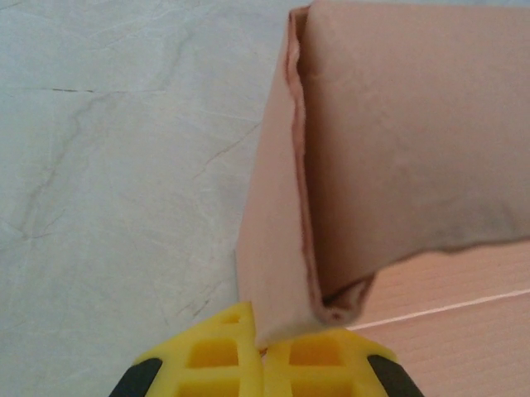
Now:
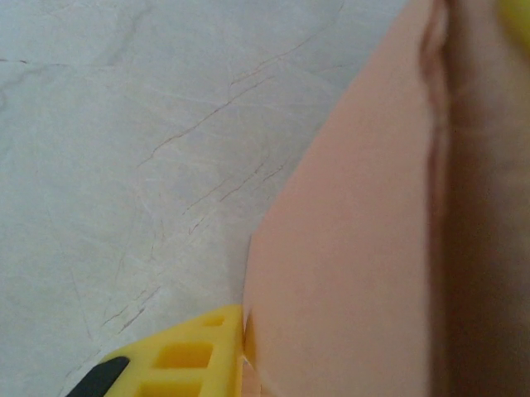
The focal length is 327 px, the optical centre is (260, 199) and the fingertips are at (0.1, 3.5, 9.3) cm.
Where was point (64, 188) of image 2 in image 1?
[134, 200]
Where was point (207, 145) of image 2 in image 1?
[251, 157]
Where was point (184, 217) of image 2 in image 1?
[236, 222]
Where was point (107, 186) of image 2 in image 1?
[169, 197]
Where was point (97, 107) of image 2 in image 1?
[154, 128]
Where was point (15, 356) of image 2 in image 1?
[110, 339]
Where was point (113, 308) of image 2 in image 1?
[183, 300]
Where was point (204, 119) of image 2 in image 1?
[247, 134]
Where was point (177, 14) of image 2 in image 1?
[215, 39]
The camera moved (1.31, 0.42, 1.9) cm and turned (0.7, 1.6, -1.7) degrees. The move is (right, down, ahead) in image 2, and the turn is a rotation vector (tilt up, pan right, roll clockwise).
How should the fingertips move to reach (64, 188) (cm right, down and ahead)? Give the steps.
Same point in image 1: (134, 200)
Lens distortion: small
With the camera's turn undone = (134, 200) rotated by (-0.7, -1.6, 1.7) degrees = (123, 200)
Parallax in x = 123 - 64 = 59 px
Pixels from centre = 123 - 260 = -137 px
Depth = (focal length * move right - pixels from centre * move ahead) / parallax = (327 * 1.31 - (-137) * 1.9) / 59 = (428.37 - (-260.3)) / 59 = 688.67 / 59 = 11.7 cm
Right of the camera = (x - centre x) * depth / focal length = (64 - 260) * 11.7 / 327 = -7.0 cm
Down from the camera = (y - centre y) * depth / focal length = (188 - 199) * 11.7 / 327 = -0.4 cm
Offset = (right, down, depth) - fingertips = (-7.0, -0.4, 11.7) - (0.1, 3.5, 9.3) = (-7.1, -3.9, 2.4) cm
Is that point where the fingertips would close? no
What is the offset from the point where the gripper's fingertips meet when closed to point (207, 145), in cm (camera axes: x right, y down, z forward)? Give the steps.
Same point in image 1: (251, 157)
Lens distortion: small
With the camera's turn undone = (251, 157) rotated by (-0.7, -1.6, 1.7) degrees = (243, 161)
Parallax in x = 243 - 207 = 36 px
Pixels from centre = 243 - 260 = -17 px
Depth = (focal length * move right - pixels from centre * move ahead) / parallax = (327 * 1.31 - (-17) * 1.9) / 36 = (428.37 - (-32.3)) / 36 = 460.67 / 36 = 12.8 cm
Right of the camera = (x - centre x) * depth / focal length = (207 - 260) * 12.8 / 327 = -2.1 cm
Down from the camera = (y - centre y) * depth / focal length = (145 - 199) * 12.8 / 327 = -2.1 cm
Offset = (right, down, depth) - fingertips = (-2.1, -2.1, 12.8) - (0.1, 3.5, 9.3) = (-2.2, -5.6, 3.5) cm
Is that point where the fingertips would close? no
